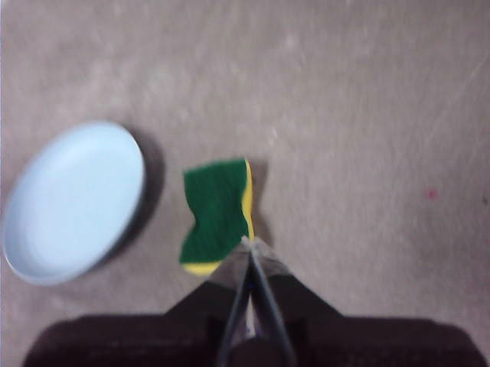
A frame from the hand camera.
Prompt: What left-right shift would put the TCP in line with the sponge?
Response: For the sponge: 1.2 inches to the left.

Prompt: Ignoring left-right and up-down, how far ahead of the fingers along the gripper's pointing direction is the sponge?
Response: It's 7.2 inches.

